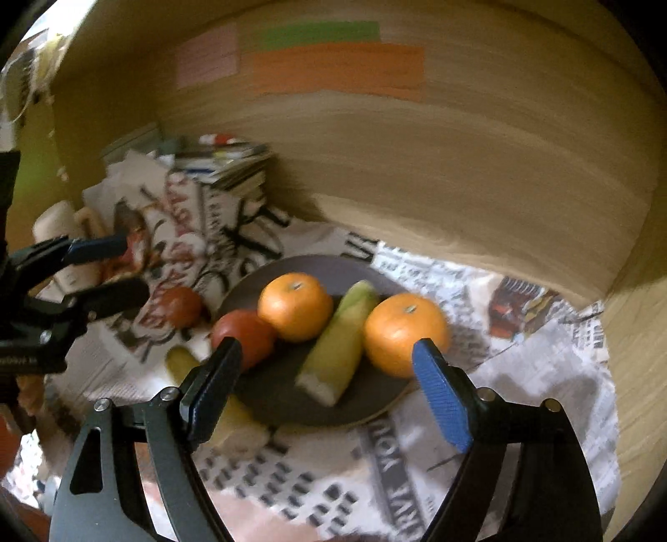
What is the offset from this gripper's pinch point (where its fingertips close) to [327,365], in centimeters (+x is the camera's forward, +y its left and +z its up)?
(4.4, 0.0, -2.6)

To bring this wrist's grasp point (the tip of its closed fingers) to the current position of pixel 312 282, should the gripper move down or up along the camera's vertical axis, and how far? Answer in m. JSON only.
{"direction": "up", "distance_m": 0.032}

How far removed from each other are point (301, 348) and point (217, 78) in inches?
14.59

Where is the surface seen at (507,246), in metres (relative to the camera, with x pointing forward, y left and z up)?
(0.244, -0.211, 0.035)

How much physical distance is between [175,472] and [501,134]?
31.1cm

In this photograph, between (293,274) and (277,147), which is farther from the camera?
(277,147)

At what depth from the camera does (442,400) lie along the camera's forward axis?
0.081m

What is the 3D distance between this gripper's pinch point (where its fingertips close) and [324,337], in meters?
0.068

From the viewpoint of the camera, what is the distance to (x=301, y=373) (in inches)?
6.88

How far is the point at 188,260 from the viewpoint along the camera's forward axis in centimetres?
30.9

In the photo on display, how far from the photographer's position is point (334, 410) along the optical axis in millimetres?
173

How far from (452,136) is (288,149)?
19.8 centimetres

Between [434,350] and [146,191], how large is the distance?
0.345 metres

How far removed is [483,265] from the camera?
0.900 ft

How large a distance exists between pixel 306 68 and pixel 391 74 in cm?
9.7

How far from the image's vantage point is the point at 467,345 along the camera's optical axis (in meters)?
0.233

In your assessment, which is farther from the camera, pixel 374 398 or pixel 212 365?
pixel 374 398

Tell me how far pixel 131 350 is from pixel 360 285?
251 millimetres

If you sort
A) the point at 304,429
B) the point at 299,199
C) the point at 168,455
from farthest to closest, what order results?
the point at 299,199 → the point at 304,429 → the point at 168,455

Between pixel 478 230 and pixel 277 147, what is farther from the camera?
pixel 277 147

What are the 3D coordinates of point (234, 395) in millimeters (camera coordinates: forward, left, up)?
(173, 69, -90)

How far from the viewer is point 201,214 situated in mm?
264

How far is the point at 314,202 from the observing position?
33.6 cm

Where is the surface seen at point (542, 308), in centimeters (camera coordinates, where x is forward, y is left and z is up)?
(24.8, -28.3, -4.2)

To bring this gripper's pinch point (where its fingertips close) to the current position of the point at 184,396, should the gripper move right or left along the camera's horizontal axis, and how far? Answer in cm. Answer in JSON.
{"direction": "left", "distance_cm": 4.9}

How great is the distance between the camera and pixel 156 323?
0.795ft

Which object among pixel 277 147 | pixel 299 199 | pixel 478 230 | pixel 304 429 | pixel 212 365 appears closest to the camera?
pixel 212 365
